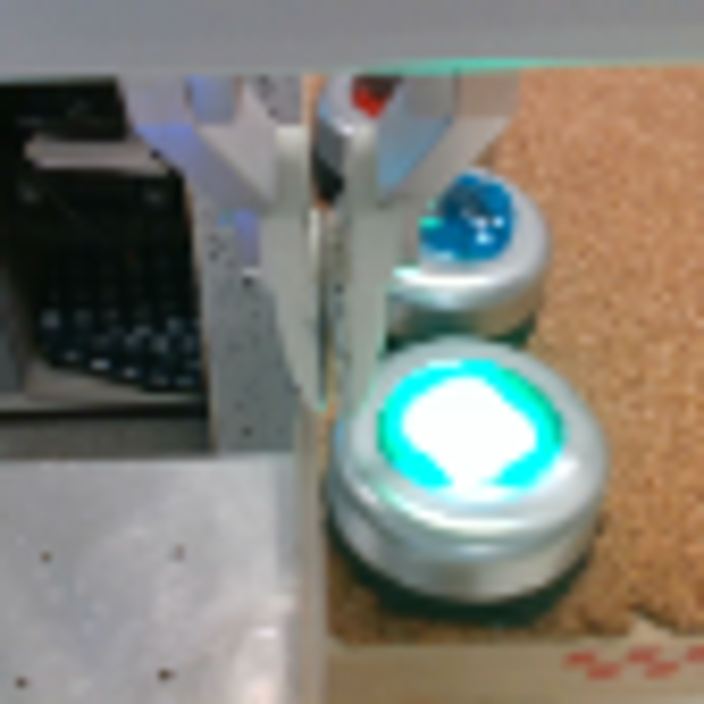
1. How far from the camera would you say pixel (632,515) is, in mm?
240 mm
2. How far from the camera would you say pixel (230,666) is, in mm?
644 mm
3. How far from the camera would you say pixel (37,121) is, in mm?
1536 mm
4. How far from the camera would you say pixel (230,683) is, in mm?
638 mm
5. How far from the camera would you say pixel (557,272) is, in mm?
311 mm
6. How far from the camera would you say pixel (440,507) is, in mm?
197 mm
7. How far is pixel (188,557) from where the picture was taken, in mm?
700 mm
